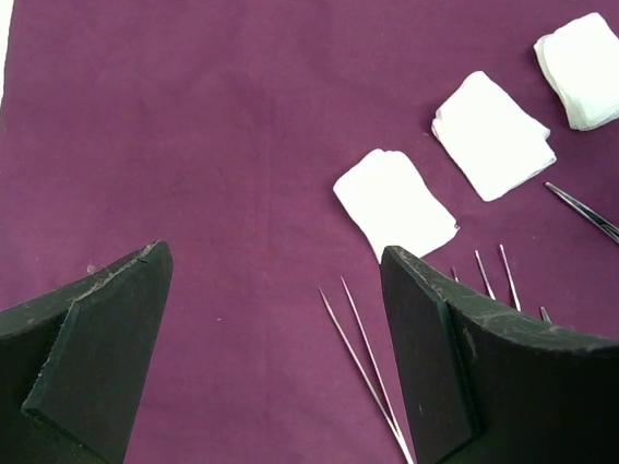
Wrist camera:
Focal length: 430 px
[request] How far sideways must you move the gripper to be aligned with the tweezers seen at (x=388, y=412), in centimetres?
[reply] That's 6.7 cm right.
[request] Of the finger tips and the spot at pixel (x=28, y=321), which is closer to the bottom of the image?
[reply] The spot at pixel (x=28, y=321) is nearer the bottom of the image than the finger tips.
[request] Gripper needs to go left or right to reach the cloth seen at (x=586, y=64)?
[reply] Confirmed: right.
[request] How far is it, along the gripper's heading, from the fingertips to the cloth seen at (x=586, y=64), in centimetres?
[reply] Something like 17.0 cm.
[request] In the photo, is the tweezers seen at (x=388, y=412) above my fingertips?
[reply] No.
